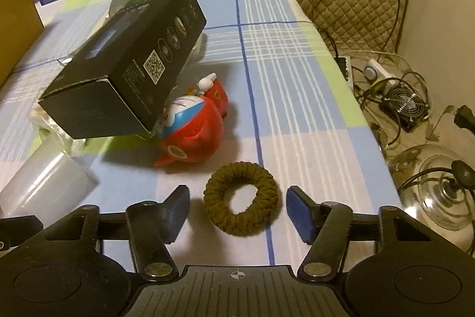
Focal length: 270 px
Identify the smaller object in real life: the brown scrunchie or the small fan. The brown scrunchie
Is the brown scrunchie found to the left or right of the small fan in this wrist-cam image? Left
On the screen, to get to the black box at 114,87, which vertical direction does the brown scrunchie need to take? Up
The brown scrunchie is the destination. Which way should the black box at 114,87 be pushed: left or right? Right
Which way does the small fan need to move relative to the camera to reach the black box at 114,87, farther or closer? Closer
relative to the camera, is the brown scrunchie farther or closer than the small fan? Closer
